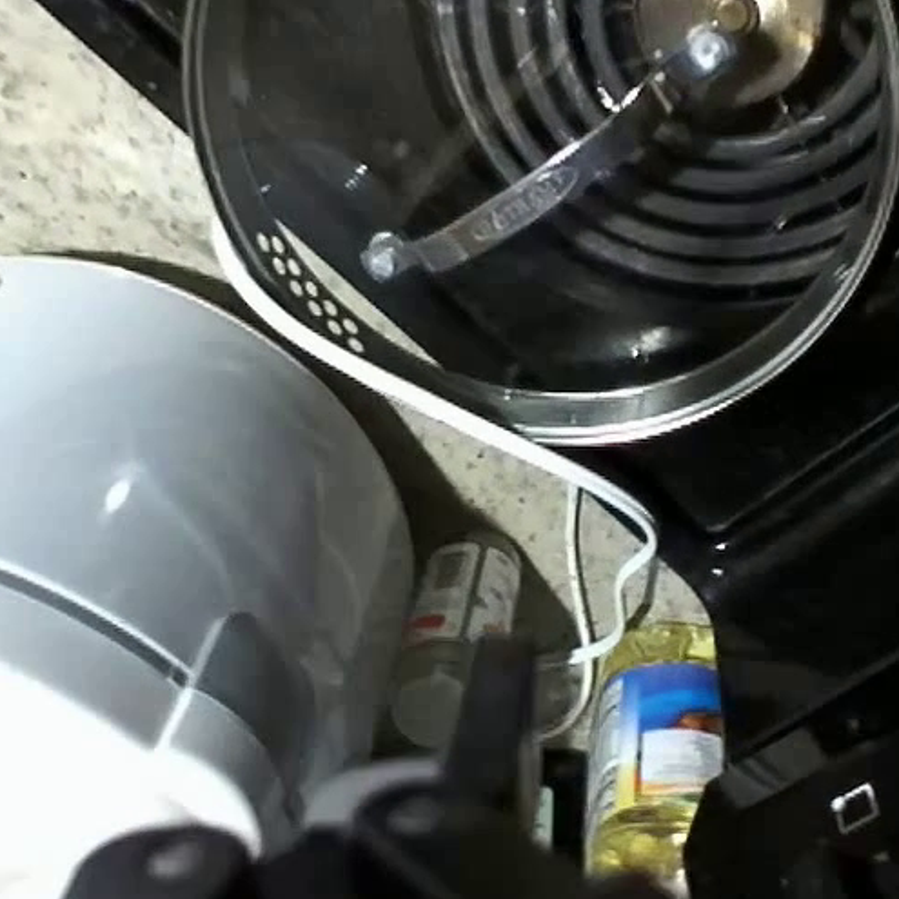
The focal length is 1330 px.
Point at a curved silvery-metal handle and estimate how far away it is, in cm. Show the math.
Location: (694, 64)
Opposite edges: (378, 278), (736, 46)
Span in the image = √((736 - 378)² + (278 - 46)²) = 427 px
Real span ≈ 15.3 cm
Distance from the camera = focal length × real span / span in the image = 1330 × 15.3 / 427 = 47.7 cm
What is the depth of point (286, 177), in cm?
46.9
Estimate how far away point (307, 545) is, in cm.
48.4
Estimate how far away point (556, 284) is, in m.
0.49
